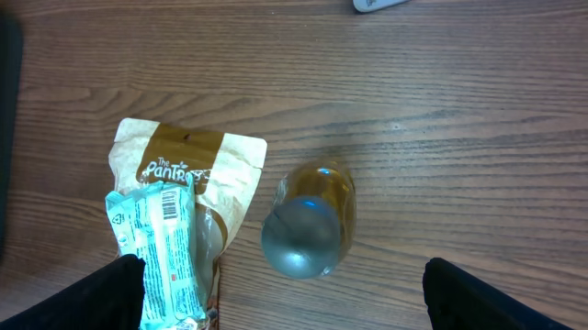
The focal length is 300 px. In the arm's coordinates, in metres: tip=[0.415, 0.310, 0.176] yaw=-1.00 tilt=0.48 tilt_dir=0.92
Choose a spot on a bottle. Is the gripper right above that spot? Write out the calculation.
Bottle: at (309, 224)
Going straight down, the gripper lands at: (298, 258)
Error right in the image ~ 0.004 m
Error up in the image ~ 0.012 m
Image right, in the arm's axes = (cos(yaw), sin(yaw)) = (cos(-1.00), sin(-1.00)) = (0.540, -0.841)
Image up, in the arm's axes = (-sin(yaw), cos(yaw)) = (0.841, 0.540)
Move = error right * image right + error up * image up = 0.004 * (0.540, -0.841) + 0.012 * (0.841, 0.540) = (0.012, 0.003) m
New position = tip + move = (0.415, 0.310) + (0.012, 0.003) = (0.427, 0.313) m
Distance to move = sqrt(0.012**2 + 0.003**2) = 0.012 m
Lined up (within 0.02 m)? 0.012 < 0.02, so yes
